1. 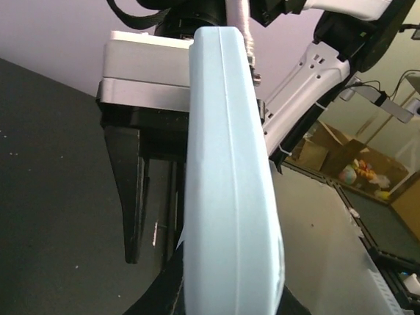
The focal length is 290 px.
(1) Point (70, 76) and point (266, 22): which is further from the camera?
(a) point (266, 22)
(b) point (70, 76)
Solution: b
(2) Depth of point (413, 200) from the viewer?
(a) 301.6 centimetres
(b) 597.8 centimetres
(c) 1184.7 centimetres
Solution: a
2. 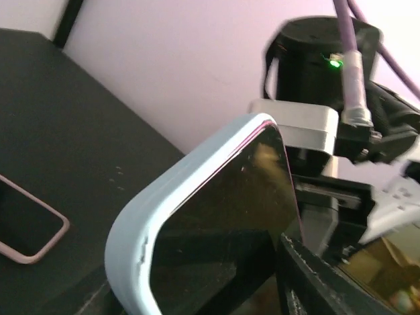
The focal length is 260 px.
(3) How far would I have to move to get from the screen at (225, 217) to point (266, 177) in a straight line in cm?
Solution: 2.1 centimetres
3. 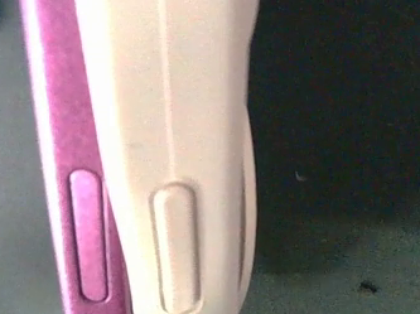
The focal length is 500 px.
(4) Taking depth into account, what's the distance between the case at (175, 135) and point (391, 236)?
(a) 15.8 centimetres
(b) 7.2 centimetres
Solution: b
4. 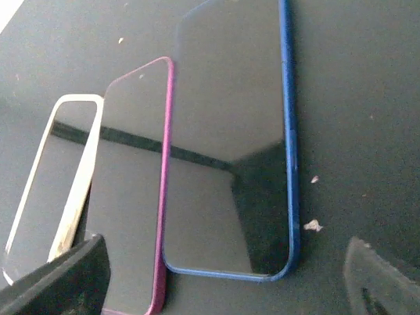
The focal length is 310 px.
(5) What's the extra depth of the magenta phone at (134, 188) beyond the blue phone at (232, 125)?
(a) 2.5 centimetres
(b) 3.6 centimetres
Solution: b
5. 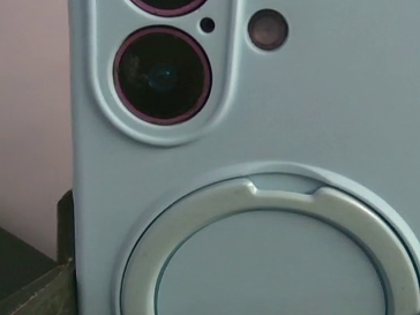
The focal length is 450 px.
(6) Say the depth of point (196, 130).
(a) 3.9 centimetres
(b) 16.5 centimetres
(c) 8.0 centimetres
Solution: c
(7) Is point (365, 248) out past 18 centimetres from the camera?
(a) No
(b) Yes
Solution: a
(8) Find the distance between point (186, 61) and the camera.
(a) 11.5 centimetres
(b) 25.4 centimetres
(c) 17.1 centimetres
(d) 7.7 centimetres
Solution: d
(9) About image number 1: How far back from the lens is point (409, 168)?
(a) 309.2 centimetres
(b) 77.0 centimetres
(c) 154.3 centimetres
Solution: a
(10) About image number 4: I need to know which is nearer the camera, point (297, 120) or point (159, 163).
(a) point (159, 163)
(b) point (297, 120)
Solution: b
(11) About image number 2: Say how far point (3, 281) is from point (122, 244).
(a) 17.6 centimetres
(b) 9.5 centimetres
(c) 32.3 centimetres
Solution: c
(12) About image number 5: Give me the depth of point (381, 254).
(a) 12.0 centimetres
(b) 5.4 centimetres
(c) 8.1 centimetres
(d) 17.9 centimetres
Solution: c
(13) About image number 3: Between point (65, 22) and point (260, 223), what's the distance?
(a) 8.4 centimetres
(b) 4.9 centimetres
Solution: a
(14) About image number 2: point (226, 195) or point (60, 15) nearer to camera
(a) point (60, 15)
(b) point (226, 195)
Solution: b
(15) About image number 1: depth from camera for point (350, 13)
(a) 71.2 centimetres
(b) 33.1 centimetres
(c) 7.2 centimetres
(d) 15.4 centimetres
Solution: b
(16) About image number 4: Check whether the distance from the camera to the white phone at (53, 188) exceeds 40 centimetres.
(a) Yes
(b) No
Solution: b
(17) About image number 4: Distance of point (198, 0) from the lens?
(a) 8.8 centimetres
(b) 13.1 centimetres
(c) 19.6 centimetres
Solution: c
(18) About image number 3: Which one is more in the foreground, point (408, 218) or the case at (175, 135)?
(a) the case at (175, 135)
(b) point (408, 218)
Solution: a
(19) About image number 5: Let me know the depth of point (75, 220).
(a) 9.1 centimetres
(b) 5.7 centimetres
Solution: a
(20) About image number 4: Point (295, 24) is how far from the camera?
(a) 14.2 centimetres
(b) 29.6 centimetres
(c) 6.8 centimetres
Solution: a
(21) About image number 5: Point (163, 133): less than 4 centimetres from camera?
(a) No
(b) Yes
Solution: a
